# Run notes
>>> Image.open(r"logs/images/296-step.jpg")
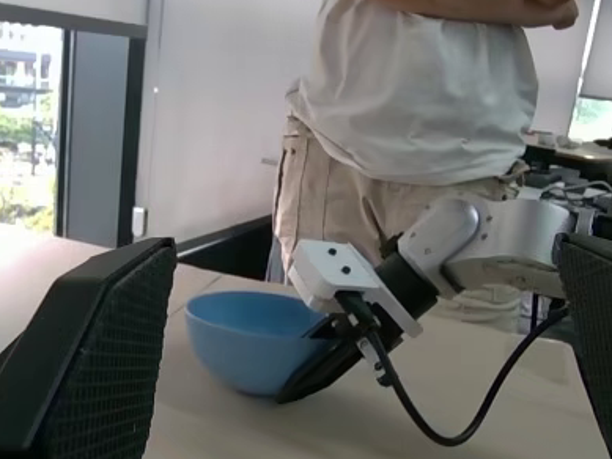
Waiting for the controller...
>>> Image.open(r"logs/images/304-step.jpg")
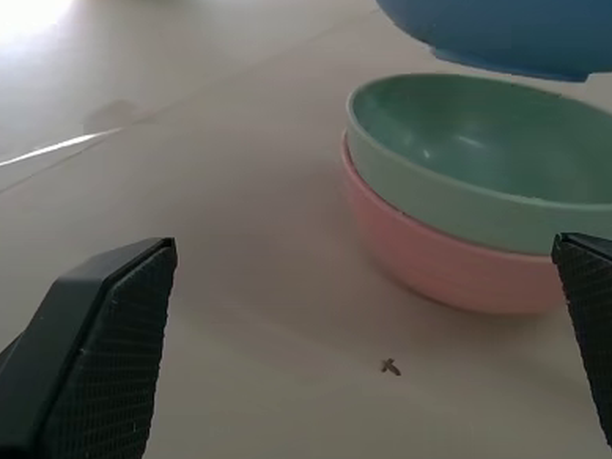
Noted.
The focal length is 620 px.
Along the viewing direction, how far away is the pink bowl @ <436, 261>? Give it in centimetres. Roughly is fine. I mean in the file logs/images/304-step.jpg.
23
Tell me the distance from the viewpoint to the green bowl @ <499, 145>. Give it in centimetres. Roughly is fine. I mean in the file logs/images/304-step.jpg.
30
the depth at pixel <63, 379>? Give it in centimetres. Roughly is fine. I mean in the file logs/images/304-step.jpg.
6
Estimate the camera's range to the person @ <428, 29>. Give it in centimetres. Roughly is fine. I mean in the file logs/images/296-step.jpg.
83
